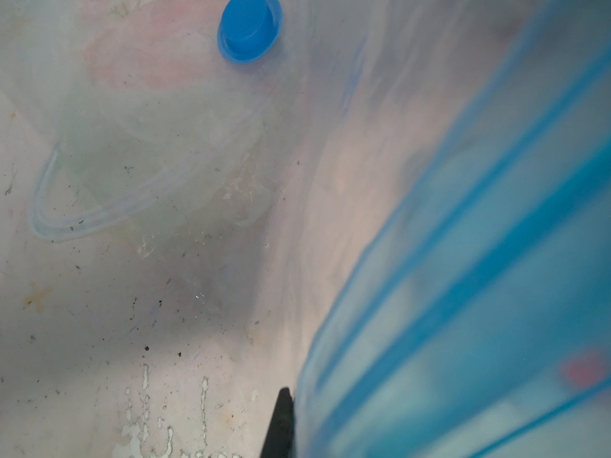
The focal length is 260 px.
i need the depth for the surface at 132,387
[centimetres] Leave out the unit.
17.5
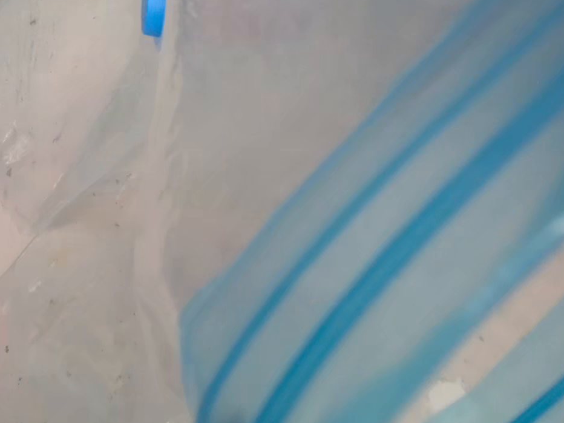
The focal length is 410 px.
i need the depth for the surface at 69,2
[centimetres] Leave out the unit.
31.7
